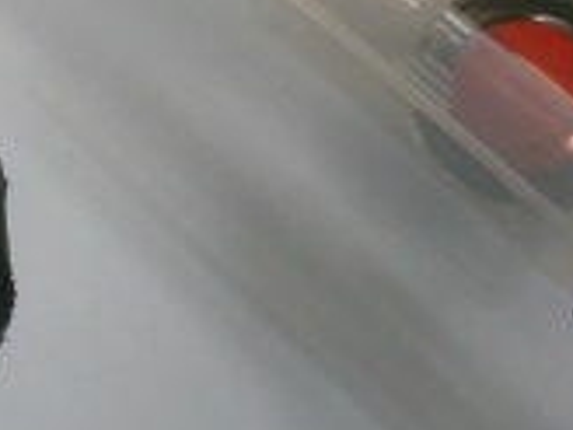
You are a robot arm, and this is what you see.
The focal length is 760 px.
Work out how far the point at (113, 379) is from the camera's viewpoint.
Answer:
21.0 centimeters
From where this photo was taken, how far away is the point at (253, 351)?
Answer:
21.4 centimeters
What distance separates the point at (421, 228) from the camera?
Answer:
22.4 centimeters
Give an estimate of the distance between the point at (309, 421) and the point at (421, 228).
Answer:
6.2 centimeters
